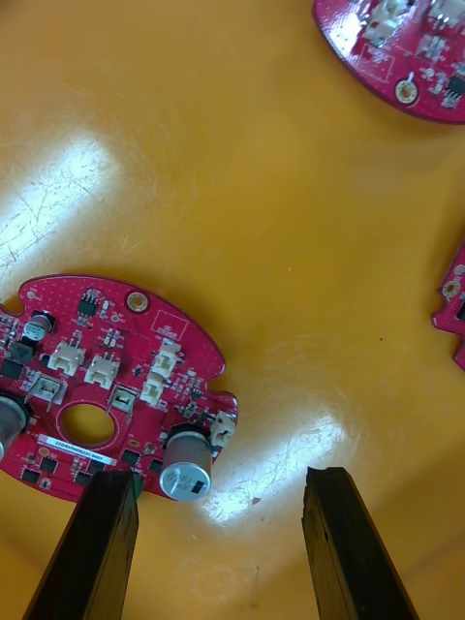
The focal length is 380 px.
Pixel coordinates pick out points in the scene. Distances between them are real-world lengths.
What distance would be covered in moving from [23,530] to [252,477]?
0.092m

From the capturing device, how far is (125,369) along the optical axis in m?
0.121

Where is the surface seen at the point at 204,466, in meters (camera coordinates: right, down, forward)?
(-0.006, 0.052, 0.118)

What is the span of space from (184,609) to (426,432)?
127 mm

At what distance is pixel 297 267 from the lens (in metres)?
0.129

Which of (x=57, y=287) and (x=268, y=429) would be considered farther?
(x=268, y=429)

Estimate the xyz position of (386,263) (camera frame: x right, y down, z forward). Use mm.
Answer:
(56, -13, 131)

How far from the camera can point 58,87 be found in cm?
11.1

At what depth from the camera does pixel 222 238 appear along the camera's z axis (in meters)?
0.125

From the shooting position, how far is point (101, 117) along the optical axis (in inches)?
4.48

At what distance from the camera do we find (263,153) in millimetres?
120

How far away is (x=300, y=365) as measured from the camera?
0.138m

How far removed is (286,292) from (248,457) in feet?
0.218

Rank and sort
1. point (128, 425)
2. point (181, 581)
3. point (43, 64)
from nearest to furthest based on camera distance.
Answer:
point (43, 64) < point (128, 425) < point (181, 581)

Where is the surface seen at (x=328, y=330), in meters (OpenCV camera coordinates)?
(0.038, 0.011, 0.136)

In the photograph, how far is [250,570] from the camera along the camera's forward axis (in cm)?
16.0

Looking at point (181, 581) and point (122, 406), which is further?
point (181, 581)

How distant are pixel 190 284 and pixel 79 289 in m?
0.035

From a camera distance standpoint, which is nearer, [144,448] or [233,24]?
[233,24]

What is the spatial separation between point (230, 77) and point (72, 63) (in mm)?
46

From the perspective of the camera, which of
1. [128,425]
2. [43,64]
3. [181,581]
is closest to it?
[43,64]

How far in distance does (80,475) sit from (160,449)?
3.2cm

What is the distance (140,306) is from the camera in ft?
0.372
